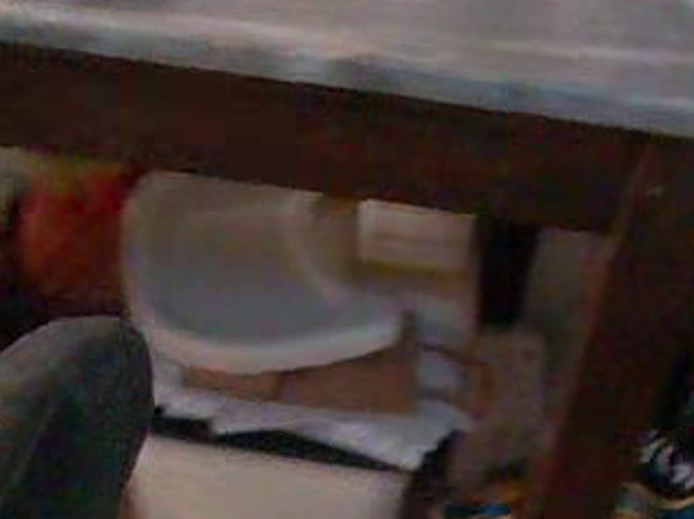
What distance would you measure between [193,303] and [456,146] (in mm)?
511

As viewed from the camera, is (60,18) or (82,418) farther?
(60,18)

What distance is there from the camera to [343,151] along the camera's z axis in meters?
0.513

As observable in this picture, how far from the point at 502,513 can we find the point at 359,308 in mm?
265

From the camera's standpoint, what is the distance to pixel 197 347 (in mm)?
898

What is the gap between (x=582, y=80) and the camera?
46.8 cm

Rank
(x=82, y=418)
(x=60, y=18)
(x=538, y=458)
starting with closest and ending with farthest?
(x=82, y=418), (x=60, y=18), (x=538, y=458)

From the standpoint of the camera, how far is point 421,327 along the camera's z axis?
99.7 centimetres

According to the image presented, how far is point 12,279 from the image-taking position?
1.083m

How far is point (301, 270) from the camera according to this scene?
102.0cm

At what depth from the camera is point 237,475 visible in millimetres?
897

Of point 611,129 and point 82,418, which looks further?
point 611,129

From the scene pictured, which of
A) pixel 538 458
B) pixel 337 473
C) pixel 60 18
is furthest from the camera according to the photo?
pixel 337 473

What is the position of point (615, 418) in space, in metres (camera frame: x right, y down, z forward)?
(0.174, 0.103, 0.569)

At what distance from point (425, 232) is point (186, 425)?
0.346 metres

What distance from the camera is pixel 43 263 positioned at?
1072 millimetres

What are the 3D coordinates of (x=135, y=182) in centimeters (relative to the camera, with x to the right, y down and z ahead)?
(-25.9, -9.3, 112.0)

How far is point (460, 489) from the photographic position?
0.987m

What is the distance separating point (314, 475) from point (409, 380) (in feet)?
0.455

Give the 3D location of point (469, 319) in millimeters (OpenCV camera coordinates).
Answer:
(139, 69, 1015)

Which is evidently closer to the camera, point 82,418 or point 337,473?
point 82,418

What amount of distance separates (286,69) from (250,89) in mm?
34

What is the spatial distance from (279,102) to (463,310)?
0.564 m
